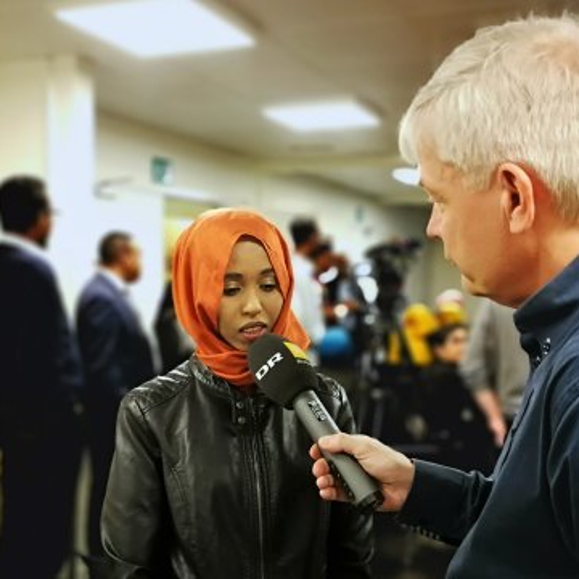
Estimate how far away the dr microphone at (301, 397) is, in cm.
83.8
